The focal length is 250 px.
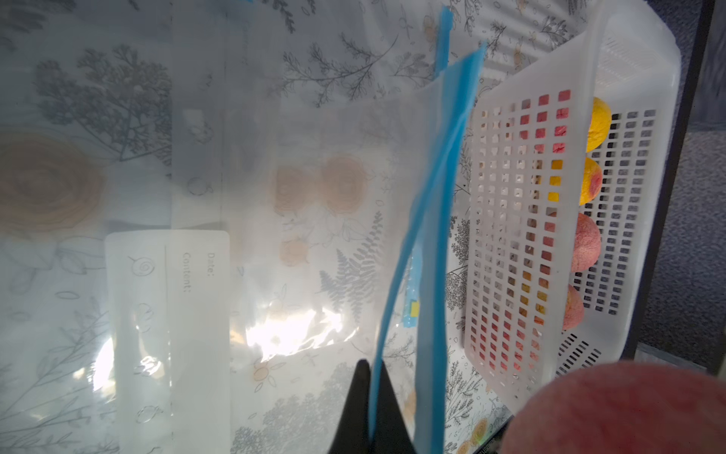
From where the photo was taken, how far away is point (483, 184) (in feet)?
0.813

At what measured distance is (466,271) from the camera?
29.4 cm

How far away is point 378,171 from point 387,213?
0.033m

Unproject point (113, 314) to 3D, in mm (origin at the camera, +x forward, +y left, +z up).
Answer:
(126, 126, -42)

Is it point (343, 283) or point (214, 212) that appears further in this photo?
point (343, 283)

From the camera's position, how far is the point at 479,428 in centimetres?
37.4

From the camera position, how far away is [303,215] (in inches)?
6.80

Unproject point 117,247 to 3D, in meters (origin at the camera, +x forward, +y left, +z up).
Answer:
(0.123, 0.120, -0.010)

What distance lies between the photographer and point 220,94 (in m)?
0.136

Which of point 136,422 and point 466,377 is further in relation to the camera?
point 466,377

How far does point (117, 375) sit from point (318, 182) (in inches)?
5.70

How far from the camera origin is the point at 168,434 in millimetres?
148

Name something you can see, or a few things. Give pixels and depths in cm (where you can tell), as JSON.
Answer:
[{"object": "peach", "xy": [620, 409]}, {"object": "clear zip-top bag", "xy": [294, 197]}, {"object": "white perforated basket", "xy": [530, 235], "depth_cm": 20.7}]

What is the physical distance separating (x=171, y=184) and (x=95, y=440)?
0.128 meters

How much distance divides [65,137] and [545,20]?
43.7cm

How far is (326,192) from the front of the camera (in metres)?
0.180

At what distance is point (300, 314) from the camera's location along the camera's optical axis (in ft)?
0.601

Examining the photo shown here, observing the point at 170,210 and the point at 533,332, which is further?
the point at 533,332
